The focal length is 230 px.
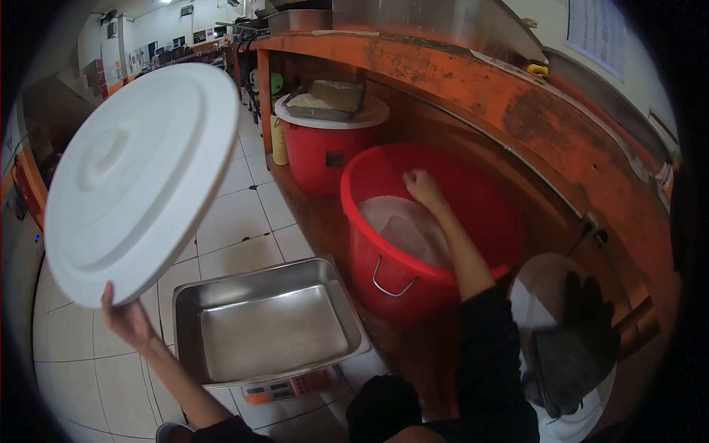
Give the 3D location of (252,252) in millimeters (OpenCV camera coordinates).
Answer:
(-409, 145, 976)

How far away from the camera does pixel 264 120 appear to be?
3.684 feet

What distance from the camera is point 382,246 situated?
0.398 metres

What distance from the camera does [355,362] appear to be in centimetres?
66.9

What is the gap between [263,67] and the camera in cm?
95.9

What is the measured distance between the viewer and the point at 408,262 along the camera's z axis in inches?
14.94

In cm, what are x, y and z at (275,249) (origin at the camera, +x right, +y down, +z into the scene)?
(-30.4, 13.6, 101.3)

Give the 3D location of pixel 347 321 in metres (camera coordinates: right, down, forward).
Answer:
(0.020, 0.327, 0.681)

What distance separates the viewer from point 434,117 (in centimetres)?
116.6

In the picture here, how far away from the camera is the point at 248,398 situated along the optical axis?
0.511m

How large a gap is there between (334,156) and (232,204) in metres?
0.676

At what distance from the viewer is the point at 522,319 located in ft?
0.874

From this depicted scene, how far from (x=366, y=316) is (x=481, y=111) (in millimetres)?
681

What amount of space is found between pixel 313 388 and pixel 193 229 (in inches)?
24.87

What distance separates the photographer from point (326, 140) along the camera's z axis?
87.3 cm
